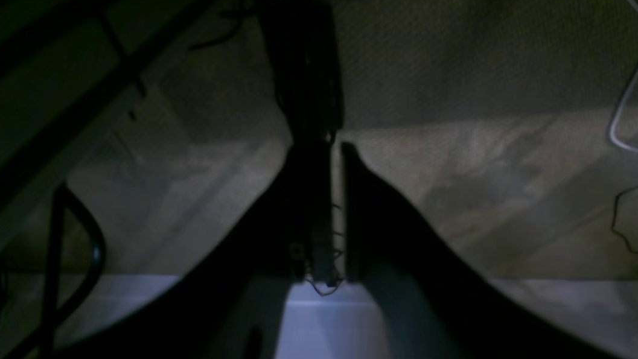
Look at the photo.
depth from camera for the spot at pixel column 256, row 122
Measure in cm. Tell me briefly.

Close to 73.9 cm.

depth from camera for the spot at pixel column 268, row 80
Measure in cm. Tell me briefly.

Close to 66.7 cm.

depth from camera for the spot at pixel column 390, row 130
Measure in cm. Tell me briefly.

Close to 71.1 cm.

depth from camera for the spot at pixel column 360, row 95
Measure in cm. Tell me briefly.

Close to 66.2 cm.

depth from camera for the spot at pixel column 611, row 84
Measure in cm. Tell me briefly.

Close to 58.1 cm.

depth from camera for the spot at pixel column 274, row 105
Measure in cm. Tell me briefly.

Close to 70.7 cm.

